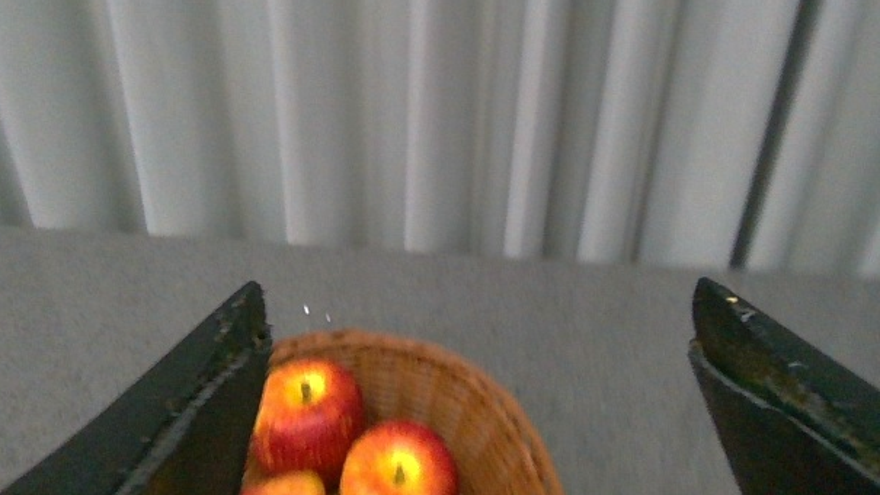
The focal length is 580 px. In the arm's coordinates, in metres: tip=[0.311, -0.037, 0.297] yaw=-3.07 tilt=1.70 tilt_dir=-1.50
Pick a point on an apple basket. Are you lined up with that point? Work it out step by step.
Apple basket: pixel (480, 398)
Where the gripper would land if lowered straight down: below the picture
Gap right in the picture ≈ 0.042 m
Gap up in the picture ≈ 0.194 m
Picture right, in the arm's axes = (cos(yaw), sin(yaw)) = (cos(-3.07), sin(-3.07)) = (-0.997, -0.072)
Picture up, in the arm's axes = (-sin(yaw), cos(yaw)) = (0.072, -0.997)
Move = gap right × picture right + gap up × picture up = 0.042 × (-0.997, -0.072) + 0.194 × (0.072, -0.997) = (-0.028, -0.196) m
Goal = tip + move = (0.311, -0.037) + (-0.028, -0.196) = (0.283, -0.233) m
Distance to move = √((-0.028)² + (-0.196)²) = 0.198 m
Lined up (within 0.02 m)? 0.198 ≥ 0.02, so no
